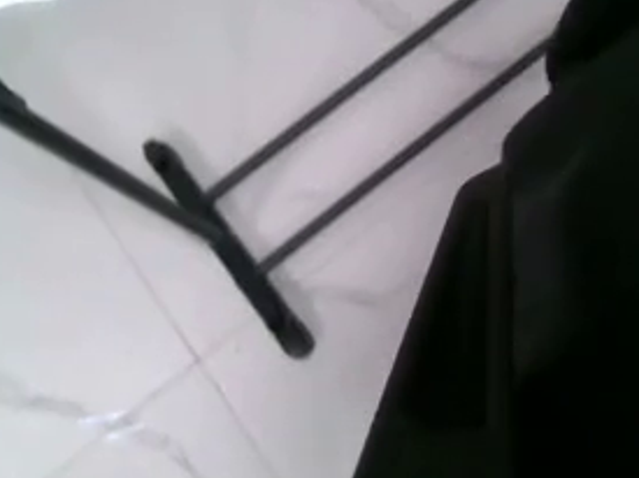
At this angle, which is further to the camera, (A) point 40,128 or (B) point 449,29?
(B) point 449,29

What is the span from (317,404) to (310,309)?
0.432ft

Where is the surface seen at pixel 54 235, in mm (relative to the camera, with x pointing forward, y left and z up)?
(1225, 380, 6)

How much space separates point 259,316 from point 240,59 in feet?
1.36

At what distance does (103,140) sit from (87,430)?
0.43 m

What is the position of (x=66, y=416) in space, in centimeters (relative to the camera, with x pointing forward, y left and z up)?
(114.4, 33.8, -24.4)

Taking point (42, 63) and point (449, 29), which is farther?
point (42, 63)

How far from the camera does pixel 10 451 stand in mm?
1148

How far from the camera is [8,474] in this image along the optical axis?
114.1cm

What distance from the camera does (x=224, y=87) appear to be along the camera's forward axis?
123.0cm

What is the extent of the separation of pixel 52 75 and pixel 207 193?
1.135 feet

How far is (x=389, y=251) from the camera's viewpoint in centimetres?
108.7

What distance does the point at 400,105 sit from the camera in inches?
45.13

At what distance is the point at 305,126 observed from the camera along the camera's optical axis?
116.9 cm

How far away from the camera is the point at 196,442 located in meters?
1.08

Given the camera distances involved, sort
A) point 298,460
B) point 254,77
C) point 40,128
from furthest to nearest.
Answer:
point 254,77, point 298,460, point 40,128

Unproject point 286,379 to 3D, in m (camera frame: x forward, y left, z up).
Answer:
(1.076, 0.038, -0.192)

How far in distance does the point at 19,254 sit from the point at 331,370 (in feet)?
1.66

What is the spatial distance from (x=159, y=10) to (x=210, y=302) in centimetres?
49.9

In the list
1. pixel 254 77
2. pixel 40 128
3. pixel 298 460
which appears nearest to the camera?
pixel 40 128

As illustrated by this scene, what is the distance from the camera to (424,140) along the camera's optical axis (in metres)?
1.12

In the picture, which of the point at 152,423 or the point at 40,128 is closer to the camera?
the point at 40,128

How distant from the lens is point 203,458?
3.529 feet
